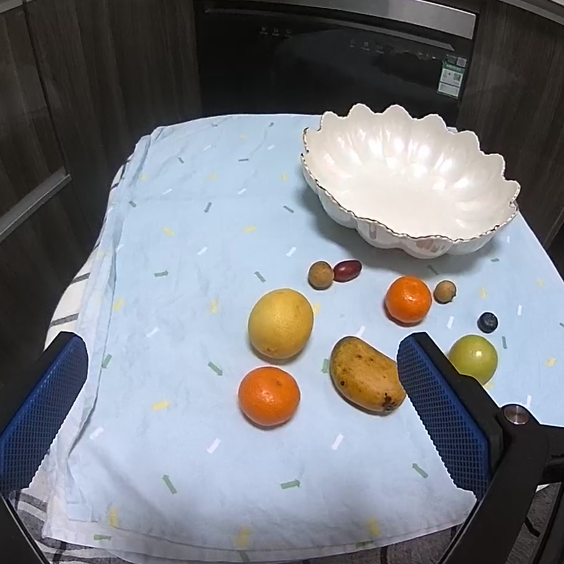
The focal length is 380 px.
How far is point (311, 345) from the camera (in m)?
0.321
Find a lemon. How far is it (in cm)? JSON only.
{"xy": [282, 318], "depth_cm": 28.7}
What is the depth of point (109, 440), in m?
0.254
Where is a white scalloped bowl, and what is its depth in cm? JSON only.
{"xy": [415, 185], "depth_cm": 47.9}
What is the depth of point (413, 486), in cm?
21.6
